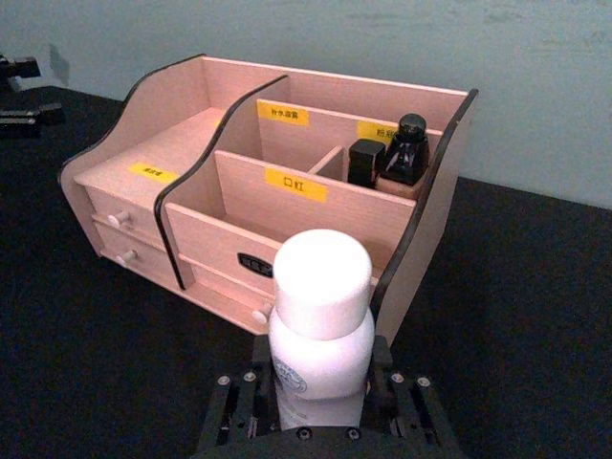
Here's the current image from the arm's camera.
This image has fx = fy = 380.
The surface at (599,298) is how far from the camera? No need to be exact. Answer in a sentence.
That's 299 millimeters.
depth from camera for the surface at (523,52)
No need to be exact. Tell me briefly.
Maybe 352 millimeters.
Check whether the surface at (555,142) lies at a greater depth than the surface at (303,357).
Yes.
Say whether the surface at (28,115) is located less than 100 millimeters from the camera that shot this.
No.
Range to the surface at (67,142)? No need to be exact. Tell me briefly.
Roughly 562 millimeters from the viewpoint.
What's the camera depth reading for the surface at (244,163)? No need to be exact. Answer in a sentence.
I'd estimate 279 millimeters.
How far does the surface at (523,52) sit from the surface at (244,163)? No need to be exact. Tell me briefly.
288 millimeters
